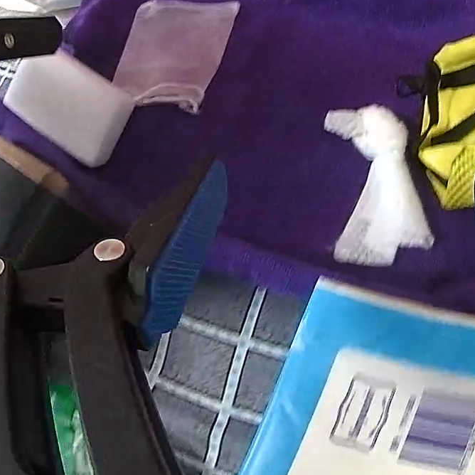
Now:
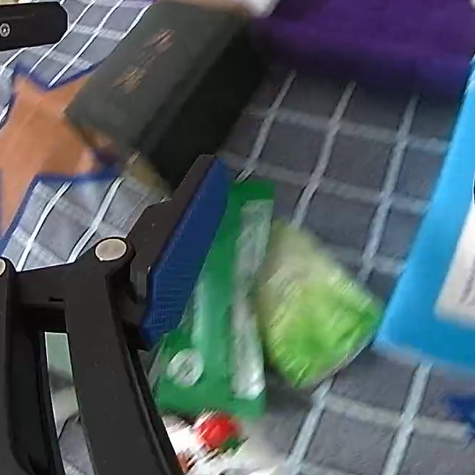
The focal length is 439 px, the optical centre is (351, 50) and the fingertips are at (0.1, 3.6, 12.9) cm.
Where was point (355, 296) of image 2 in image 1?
out of view
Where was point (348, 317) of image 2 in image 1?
out of view
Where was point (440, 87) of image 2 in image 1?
[287, 287]
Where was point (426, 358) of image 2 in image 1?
out of view
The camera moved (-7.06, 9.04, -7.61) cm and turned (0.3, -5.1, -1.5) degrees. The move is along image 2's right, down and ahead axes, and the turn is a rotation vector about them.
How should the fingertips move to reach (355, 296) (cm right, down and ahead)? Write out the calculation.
Same point in image 1: out of view, so can't triangulate
Depth by eye ≈ 17.4 cm
Right of the camera ≈ 0.2 cm
Down from the camera ≈ 11.0 cm
From the fingertips = (right, down, depth) - fingertips = (0.2, 11.0, 17.4) - (0.1, 3.6, 12.9) = (0.1, 7.4, 4.5) cm
Would the fingertips close on that exact spot? no
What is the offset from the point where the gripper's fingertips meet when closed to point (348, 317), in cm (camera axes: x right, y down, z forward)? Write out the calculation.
Same point in image 1: out of view, so can't triangulate
Depth by eye ≈ 16.7 cm
Right of the camera ≈ -0.2 cm
Down from the camera ≈ 11.7 cm
From the fingertips = (right, down, depth) - fingertips = (-0.2, 11.7, 16.7) - (0.1, 3.6, 12.9) = (-0.3, 8.1, 3.8) cm
Would the fingertips close on that exact spot? no
